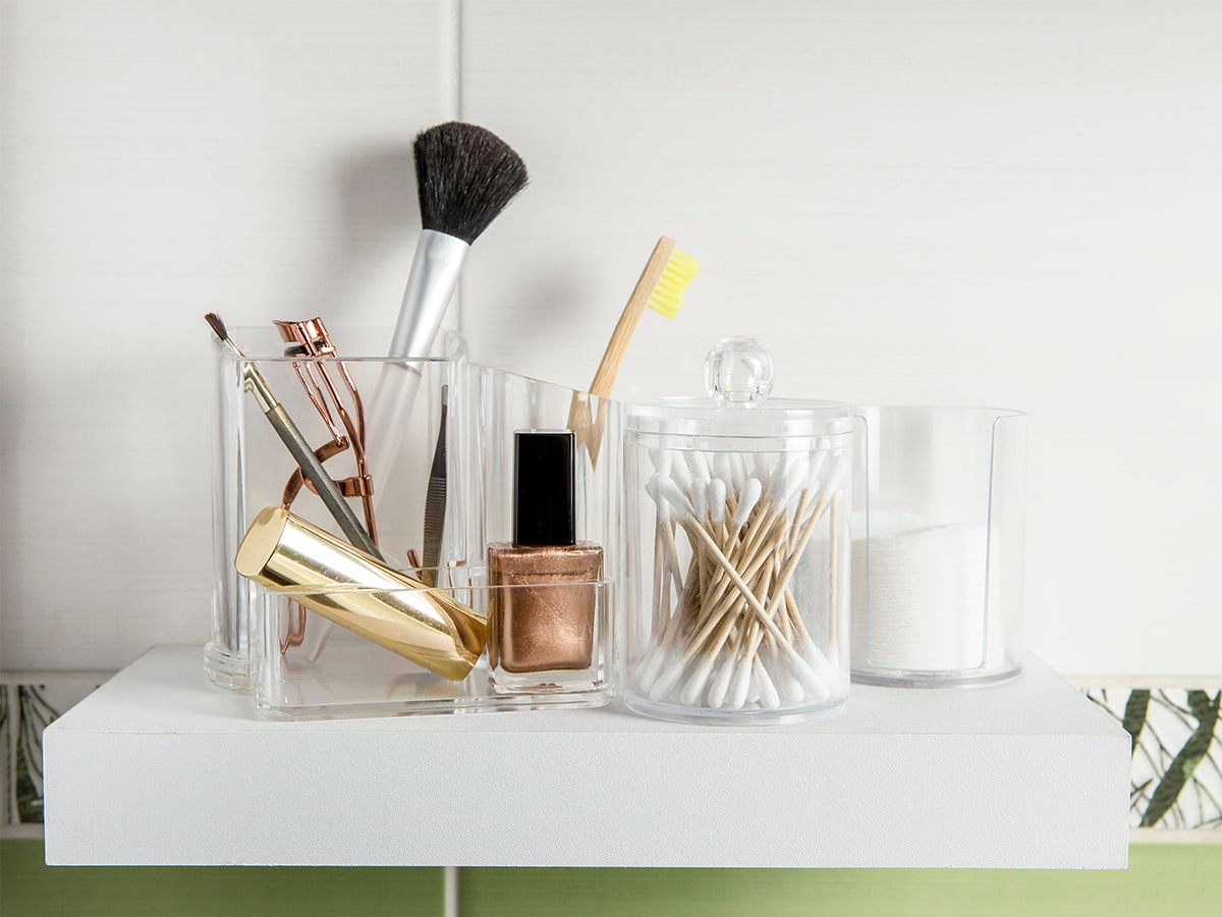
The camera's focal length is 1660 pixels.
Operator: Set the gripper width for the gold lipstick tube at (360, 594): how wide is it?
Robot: 2.0 centimeters
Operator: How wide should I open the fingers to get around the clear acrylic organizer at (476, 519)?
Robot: 11.7 centimeters
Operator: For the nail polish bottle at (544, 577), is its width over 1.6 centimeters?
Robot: yes
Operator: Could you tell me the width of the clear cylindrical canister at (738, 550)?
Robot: 6.2 centimeters
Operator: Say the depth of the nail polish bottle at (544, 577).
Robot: 47.6 centimeters
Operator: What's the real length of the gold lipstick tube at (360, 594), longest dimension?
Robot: 7.4 centimeters
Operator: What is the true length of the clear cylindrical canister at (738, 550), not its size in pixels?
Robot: 10.7 centimeters
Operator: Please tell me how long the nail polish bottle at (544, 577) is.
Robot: 7.4 centimeters
